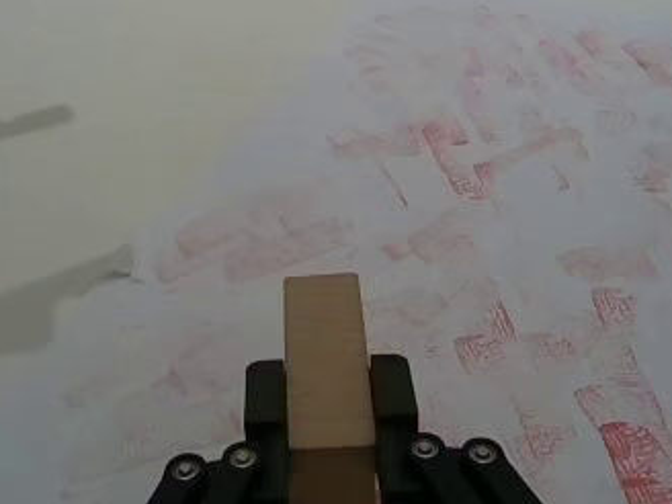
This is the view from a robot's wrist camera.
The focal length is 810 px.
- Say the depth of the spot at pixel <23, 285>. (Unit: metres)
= 0.230
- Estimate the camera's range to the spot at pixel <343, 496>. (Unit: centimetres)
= 17.2
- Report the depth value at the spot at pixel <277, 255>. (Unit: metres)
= 0.240
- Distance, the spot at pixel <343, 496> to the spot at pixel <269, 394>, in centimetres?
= 2.6
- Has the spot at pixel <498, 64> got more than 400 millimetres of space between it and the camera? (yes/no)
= No.
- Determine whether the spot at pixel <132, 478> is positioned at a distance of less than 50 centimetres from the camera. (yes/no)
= Yes.
